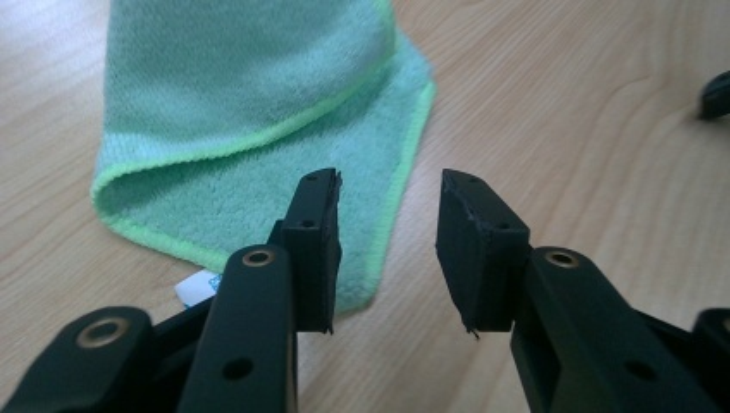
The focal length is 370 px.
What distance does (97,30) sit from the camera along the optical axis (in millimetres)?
187

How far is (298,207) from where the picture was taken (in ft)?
0.284

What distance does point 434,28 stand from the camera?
21.1 cm

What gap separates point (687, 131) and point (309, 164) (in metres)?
0.194

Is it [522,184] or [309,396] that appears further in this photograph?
[522,184]

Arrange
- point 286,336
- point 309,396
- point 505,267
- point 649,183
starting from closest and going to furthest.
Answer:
point 286,336 → point 505,267 → point 309,396 → point 649,183

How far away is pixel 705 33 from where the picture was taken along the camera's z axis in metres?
0.233

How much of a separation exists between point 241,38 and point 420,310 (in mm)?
123

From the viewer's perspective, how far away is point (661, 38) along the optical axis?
227 mm

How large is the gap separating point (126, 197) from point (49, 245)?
3.0 cm

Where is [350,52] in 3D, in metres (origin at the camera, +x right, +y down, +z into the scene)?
(-0.005, -0.065, 0.157)

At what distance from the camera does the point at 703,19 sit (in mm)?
240

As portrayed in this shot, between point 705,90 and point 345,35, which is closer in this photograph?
point 345,35

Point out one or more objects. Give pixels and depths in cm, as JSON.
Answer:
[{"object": "cloth", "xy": [259, 110], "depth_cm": 15.4}, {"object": "small white tag", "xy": [198, 288], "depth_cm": 13.0}]

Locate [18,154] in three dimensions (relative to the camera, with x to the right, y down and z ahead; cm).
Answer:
(-14.0, -2.1, 15.0)

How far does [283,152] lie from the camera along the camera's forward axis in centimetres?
15.9

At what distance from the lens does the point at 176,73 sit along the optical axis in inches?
5.55

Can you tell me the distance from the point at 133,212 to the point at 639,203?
0.213 metres
